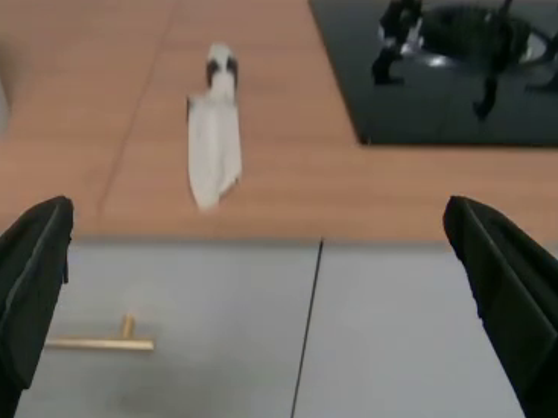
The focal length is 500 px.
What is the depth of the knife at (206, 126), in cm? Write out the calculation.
Physical span ≈ 4.2 cm
Edges: (188, 127), (239, 126)
Span in pixels = √((239 - 188)² + (127 - 126)²) = 51 px
Distance = focal length · physical span / span in pixels = 500 · 4.2 / 51 = 41.2 cm
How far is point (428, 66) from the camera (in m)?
0.522
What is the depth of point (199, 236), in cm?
34.2
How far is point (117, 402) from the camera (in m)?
0.552
